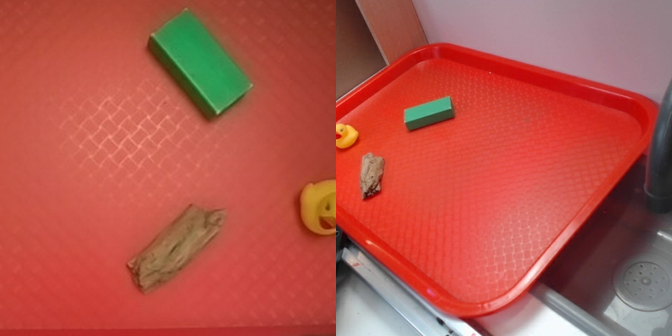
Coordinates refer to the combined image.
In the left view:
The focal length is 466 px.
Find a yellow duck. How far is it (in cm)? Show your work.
Location: (328, 208)
Edges: (322, 182), (333, 234)
Apparent size = sqrt((333 - 322)**2 + (234 - 182)**2) = 53 px
Real size ~ 3.1 cm
Distance = focal length * real size / apparent size = 466 * 3.1 / 53 = 27.3 cm
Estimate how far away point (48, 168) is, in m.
0.274
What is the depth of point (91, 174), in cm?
27.5
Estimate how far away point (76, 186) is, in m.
0.274
